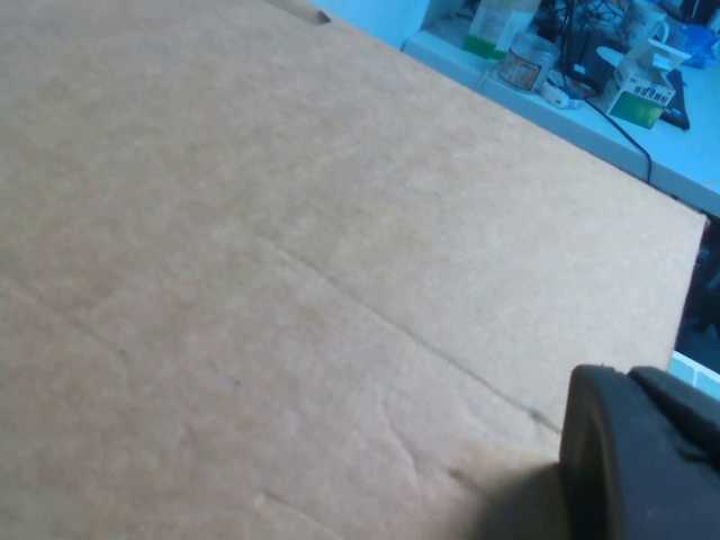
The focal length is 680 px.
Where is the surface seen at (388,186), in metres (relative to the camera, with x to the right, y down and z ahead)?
(0.010, -0.027, 0.196)

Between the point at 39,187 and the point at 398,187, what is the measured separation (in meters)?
0.095

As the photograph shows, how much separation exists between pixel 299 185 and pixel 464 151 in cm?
7.1

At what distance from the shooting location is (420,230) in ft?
0.608

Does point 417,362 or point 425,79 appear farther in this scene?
point 425,79

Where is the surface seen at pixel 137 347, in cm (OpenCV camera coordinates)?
(-4.0, 1.3, 12.7)

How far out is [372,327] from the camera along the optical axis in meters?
0.151

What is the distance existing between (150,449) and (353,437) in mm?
37

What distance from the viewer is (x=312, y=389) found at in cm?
13.3

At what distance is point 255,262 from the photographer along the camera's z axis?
0.504ft

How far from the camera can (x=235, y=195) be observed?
0.169 meters

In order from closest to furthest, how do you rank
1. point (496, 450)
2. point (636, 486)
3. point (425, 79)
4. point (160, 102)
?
point (636, 486)
point (496, 450)
point (160, 102)
point (425, 79)

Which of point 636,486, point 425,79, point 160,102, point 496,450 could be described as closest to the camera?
point 636,486

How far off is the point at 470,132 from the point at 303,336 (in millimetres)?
128

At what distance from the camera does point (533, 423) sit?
146mm

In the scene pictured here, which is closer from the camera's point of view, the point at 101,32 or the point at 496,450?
the point at 496,450

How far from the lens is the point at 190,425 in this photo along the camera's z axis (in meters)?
0.118

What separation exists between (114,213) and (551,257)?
0.119 metres

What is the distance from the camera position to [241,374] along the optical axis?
0.426ft

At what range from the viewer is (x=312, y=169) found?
189 mm

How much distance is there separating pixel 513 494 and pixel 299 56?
0.167m

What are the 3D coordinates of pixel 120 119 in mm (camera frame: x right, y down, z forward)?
(-60, -41, 176)
